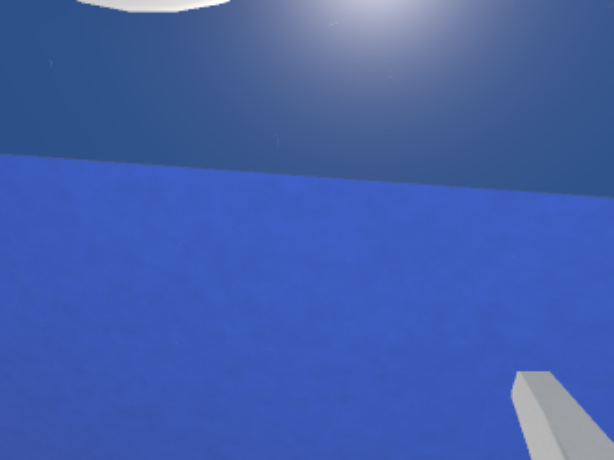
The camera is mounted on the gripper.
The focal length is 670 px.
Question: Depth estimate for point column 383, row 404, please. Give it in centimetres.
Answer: The depth is 174cm.

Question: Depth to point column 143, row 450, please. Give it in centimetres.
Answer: The depth is 207cm.

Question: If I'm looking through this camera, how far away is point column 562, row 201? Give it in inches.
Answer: 51in from the camera.

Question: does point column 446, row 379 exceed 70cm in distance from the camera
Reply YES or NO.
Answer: YES.

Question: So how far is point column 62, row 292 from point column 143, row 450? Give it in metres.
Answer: ~0.65m

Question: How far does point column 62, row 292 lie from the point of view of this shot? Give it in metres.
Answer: It's about 1.70m away.

